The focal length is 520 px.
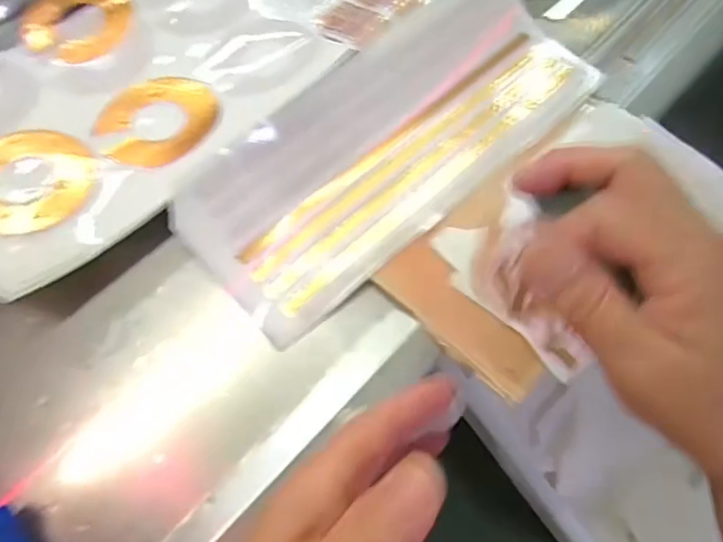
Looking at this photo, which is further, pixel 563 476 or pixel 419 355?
pixel 563 476

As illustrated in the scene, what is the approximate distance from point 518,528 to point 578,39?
76.5cm

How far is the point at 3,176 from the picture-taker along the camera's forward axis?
0.346 meters

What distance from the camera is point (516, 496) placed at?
89.6cm

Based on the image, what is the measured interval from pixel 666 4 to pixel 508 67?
162 millimetres

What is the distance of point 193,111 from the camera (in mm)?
387

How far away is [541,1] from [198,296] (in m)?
0.543

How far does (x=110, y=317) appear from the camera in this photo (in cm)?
33.9

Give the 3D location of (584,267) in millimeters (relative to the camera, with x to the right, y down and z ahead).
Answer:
(78, -1, 183)

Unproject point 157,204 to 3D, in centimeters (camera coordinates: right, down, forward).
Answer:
(-13.4, -4.3, 33.9)

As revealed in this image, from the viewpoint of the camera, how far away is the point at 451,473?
0.819m

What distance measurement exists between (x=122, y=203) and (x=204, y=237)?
5.5 centimetres

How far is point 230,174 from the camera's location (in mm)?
359

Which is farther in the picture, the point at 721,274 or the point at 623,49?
the point at 623,49

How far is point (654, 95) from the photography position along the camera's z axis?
15.73 inches

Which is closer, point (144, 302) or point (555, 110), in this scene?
point (144, 302)

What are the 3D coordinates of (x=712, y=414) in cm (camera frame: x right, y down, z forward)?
(11.3, 4.6, 16.9)

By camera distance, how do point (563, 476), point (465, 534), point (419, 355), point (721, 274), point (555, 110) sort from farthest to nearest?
point (563, 476), point (465, 534), point (555, 110), point (419, 355), point (721, 274)

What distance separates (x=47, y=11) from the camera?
0.427m

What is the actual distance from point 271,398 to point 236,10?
321mm

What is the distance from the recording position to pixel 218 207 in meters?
0.353

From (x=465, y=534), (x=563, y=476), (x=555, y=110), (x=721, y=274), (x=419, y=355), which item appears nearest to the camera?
(x=721, y=274)

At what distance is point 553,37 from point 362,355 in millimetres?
301
